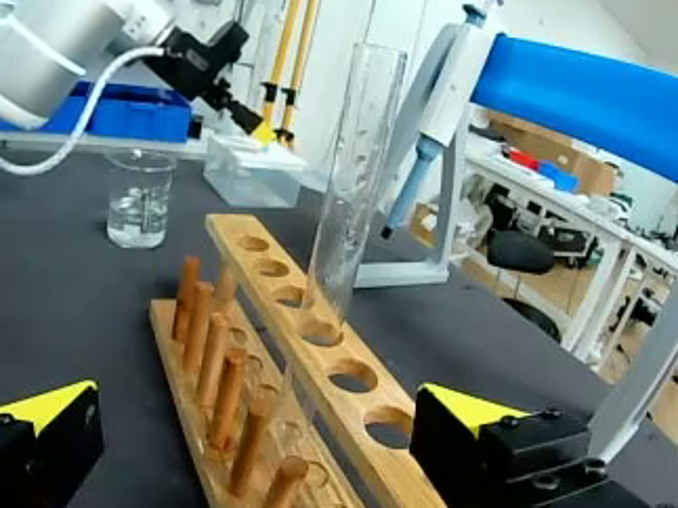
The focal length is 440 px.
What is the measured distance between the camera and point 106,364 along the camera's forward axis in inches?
9.70

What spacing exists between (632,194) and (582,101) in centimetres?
593.9

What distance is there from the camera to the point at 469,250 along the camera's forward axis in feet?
8.319

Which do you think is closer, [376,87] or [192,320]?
[376,87]

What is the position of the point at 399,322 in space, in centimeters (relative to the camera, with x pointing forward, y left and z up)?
(40.1, -5.7, -6.2)

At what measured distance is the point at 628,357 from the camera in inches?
89.50

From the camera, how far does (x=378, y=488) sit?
12.9cm

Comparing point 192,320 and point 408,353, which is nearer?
point 192,320

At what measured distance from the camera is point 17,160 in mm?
514

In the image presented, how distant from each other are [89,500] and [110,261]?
9.54 inches

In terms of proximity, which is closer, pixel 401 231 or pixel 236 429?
pixel 236 429

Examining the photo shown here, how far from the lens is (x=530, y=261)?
1.548 meters

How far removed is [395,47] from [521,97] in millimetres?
2661

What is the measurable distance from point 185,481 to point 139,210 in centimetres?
26.0

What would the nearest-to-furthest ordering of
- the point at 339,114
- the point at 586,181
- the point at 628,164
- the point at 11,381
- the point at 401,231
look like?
the point at 11,381
the point at 401,231
the point at 339,114
the point at 586,181
the point at 628,164

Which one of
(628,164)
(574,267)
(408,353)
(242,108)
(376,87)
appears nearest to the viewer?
(376,87)

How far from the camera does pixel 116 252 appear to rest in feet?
1.222

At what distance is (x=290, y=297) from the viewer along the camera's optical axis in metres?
0.229

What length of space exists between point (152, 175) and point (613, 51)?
5.461 meters

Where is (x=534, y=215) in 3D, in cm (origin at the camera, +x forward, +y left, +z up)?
(307.1, -146.7, 27.0)

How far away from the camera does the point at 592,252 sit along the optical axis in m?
3.769

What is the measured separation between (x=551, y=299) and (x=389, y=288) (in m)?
2.740

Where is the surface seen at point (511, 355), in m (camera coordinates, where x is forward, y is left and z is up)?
(0.394, -0.167, -0.096)
